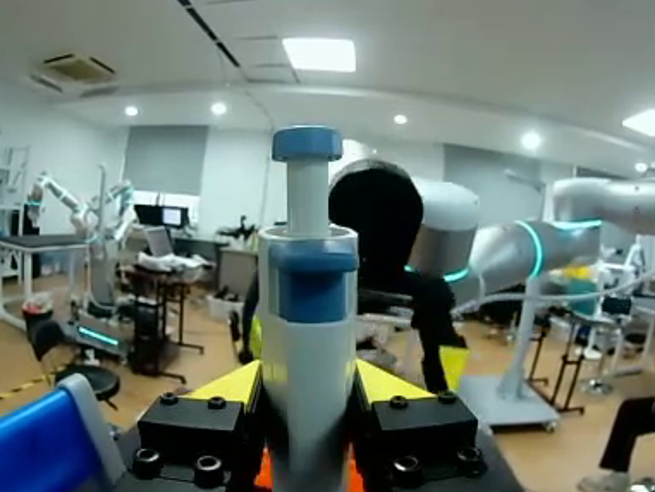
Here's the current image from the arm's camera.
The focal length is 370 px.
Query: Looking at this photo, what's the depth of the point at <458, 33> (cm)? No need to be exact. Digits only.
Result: 227
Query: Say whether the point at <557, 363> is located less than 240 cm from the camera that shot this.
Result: No
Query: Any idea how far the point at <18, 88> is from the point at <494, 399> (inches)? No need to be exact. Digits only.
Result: 235
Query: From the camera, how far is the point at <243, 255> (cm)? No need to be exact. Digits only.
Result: 396
